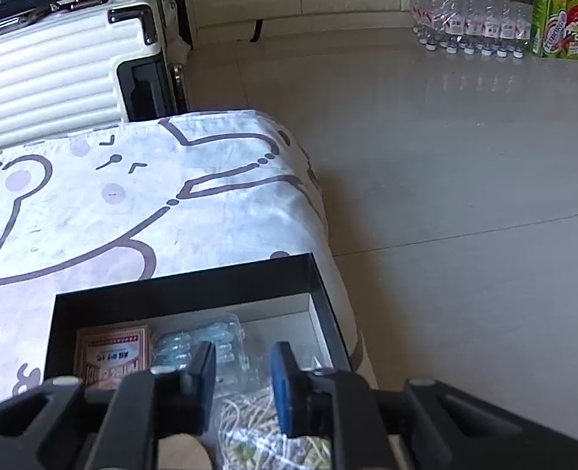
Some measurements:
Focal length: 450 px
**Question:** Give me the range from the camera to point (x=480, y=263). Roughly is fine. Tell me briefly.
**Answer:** Around 631 mm.

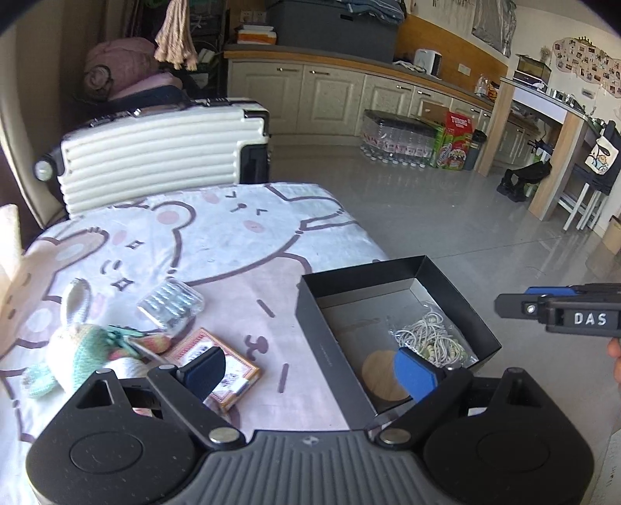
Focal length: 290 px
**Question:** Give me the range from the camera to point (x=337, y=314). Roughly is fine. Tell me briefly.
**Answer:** Around 372 mm.

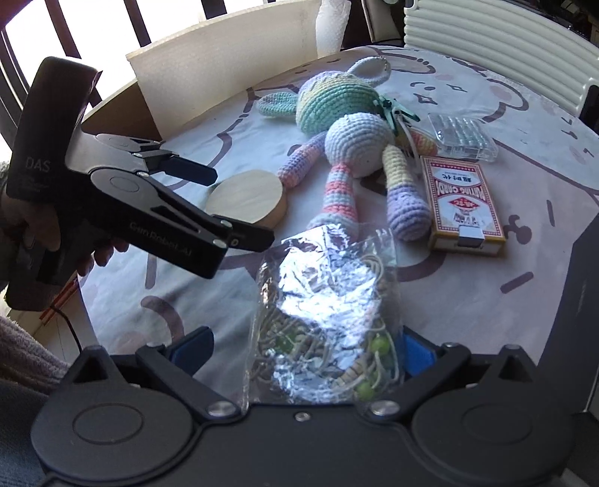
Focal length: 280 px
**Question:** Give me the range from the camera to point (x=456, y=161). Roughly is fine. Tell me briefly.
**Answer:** Around 212 mm.

